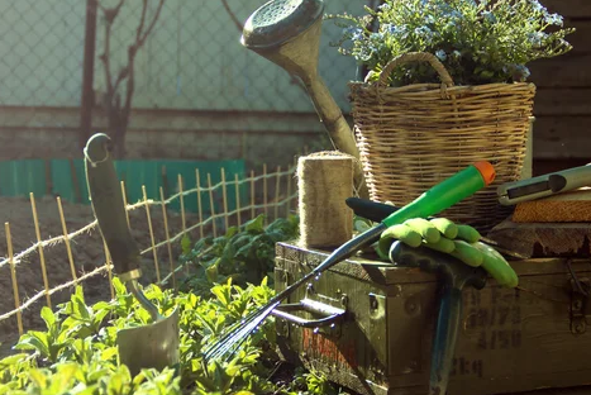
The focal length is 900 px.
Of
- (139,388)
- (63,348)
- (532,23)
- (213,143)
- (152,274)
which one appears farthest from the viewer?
(213,143)

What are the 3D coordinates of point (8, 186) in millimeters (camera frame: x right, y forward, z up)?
(-1827, 5772, 68)

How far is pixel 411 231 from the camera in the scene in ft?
7.40

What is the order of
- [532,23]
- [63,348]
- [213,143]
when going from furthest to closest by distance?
1. [213,143]
2. [532,23]
3. [63,348]

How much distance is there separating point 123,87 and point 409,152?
391 centimetres

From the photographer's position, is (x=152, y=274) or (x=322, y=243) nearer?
(x=322, y=243)

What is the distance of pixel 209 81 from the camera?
20.0 feet

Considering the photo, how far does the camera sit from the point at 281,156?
6002 millimetres

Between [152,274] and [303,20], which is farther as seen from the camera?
[152,274]

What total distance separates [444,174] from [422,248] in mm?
404

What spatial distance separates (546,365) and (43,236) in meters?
2.91

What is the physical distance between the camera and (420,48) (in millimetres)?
2714

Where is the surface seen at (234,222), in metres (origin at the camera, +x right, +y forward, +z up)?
(-0.37, 5.46, -0.15)

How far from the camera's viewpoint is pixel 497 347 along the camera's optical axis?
94.9 inches

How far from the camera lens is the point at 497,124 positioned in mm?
2621

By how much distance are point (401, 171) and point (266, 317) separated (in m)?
0.59

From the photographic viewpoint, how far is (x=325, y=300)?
8.38 feet

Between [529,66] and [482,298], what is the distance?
9.40 ft

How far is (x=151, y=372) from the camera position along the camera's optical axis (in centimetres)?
196

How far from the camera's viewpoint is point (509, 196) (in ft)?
8.24

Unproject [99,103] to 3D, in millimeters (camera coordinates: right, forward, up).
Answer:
(-1346, 6210, 648)

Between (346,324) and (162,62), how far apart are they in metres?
4.05

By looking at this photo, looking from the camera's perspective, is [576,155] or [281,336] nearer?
[281,336]
